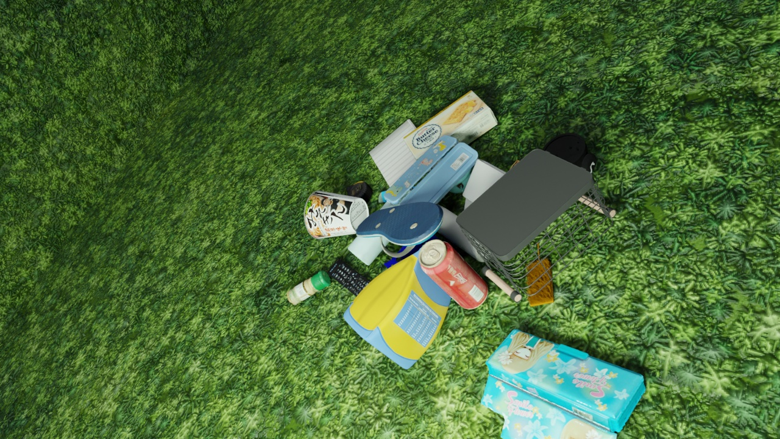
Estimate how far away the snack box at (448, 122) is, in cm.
134.4
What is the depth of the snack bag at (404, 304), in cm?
105.9
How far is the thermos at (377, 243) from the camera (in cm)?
129.0
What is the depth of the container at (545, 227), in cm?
99.4
